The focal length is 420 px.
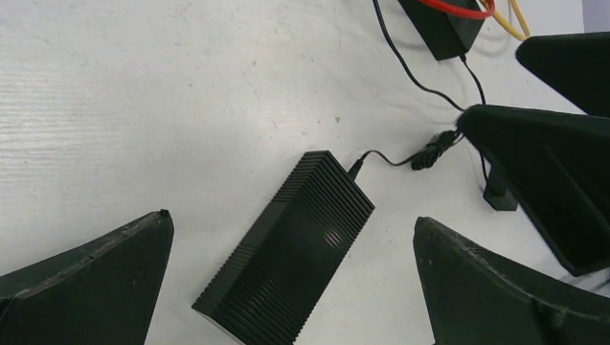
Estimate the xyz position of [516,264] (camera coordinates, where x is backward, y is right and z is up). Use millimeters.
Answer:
(-98, 50, -22)

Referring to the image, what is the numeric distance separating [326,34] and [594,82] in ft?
0.64

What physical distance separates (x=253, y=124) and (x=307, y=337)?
167 mm

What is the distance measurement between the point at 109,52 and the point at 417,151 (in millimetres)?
282

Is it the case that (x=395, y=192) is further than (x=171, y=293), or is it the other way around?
(x=395, y=192)

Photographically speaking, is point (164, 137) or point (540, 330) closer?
point (540, 330)

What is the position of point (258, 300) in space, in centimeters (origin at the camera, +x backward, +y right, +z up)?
(-26.2, -3.0, -8.1)

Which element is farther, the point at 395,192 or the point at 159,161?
the point at 395,192

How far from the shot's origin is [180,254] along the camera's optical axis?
0.26 metres

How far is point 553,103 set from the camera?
1.972ft

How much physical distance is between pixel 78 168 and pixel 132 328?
0.14m

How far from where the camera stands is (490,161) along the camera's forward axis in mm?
179

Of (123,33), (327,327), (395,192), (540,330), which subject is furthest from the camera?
(395,192)

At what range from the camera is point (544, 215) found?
17.0 centimetres

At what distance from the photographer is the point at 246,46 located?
0.30 metres

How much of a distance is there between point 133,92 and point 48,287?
188mm

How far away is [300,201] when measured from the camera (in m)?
0.28

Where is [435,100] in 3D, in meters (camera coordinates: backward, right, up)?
(-0.427, 0.134, 0.074)

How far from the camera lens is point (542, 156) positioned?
162mm

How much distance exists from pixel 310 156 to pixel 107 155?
0.456 ft

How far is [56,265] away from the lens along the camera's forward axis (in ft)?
0.31

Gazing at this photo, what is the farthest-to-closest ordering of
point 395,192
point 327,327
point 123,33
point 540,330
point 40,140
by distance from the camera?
1. point 395,192
2. point 327,327
3. point 123,33
4. point 40,140
5. point 540,330

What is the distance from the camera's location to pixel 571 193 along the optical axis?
159mm
